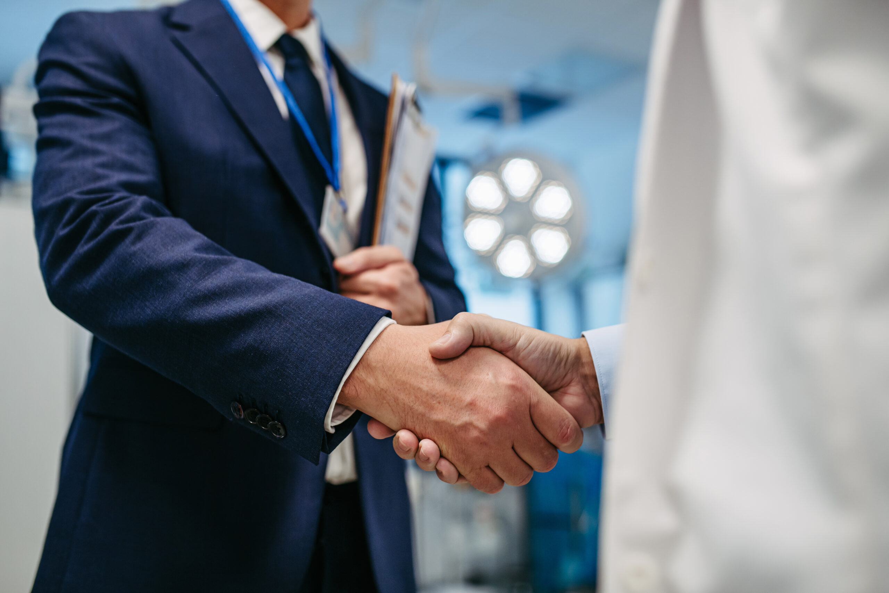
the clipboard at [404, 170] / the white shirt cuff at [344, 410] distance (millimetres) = 362
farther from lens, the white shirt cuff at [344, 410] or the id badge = id badge
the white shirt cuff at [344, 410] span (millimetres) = 112
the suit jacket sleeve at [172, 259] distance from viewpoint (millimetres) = 653
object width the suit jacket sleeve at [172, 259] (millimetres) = 158
